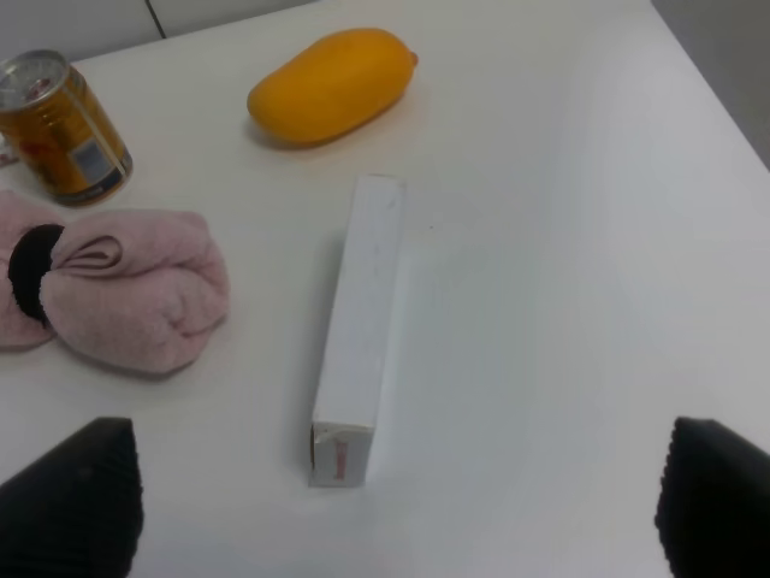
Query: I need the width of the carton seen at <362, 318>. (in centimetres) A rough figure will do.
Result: 3 cm.
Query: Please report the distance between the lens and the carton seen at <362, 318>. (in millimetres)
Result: 360 mm.
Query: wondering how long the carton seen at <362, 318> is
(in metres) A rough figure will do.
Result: 0.17 m.
